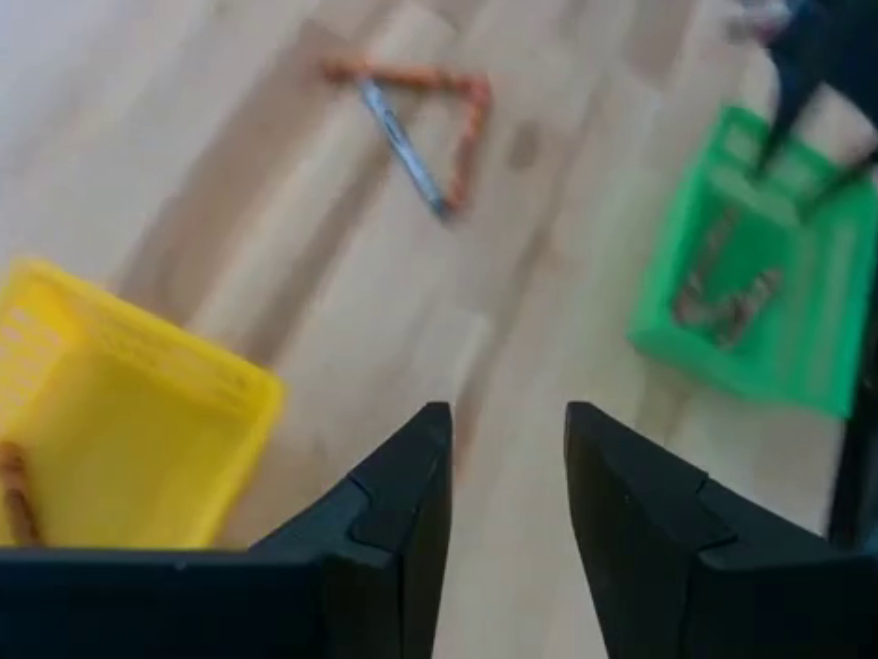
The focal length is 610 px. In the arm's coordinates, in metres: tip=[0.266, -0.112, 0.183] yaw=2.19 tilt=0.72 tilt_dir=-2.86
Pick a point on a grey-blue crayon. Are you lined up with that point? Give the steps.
Grey-blue crayon: pixel (371, 92)
Going straight down, the gripper lands at: (371, 495)
Offset right in the image ≈ -0.011 m
Offset up in the image ≈ 0.224 m
Image right, in the arm's axes = (cos(yaw), sin(yaw)) = (cos(2.19), sin(2.19)) = (-0.580, 0.814)
Image up, in the arm's axes = (-sin(yaw), cos(yaw)) = (-0.814, -0.580)
Move = offset right * image right + offset up * image up = -0.011 * (-0.580, 0.814) + 0.224 * (-0.814, -0.580) = (-0.176, -0.139) m
New position = tip + move = (0.266, -0.112) + (-0.176, -0.139) = (0.090, -0.251) m
Distance to move = sqrt((-0.176)^2 + (-0.139)^2) = 0.224 m
Lined up (within 0.02 m)? 0.224 >= 0.02, so no
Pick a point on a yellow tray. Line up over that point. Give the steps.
Yellow tray: pixel (134, 410)
Going straight down, the gripper lands at: (371, 495)
Offset right in the image ≈ -0.108 m
Offset up in the image ≈ 0.035 m
Image right, in the arm's axes = (cos(yaw), sin(yaw)) = (cos(2.19), sin(2.19)) = (-0.580, 0.814)
Image up, in the arm's axes = (-sin(yaw), cos(yaw)) = (-0.814, -0.580)
Move = offset right * image right + offset up * image up = -0.108 * (-0.580, 0.814) + 0.035 * (-0.814, -0.580) = (0.034, -0.108) m
New position = tip + move = (0.266, -0.112) + (0.034, -0.108) = (0.300, -0.220) m
Distance to move = sqrt(0.034^2 + (-0.108)^2) = 0.113 m
Lined up to begin with (within 0.02 m)? 0.113 >= 0.02, so no
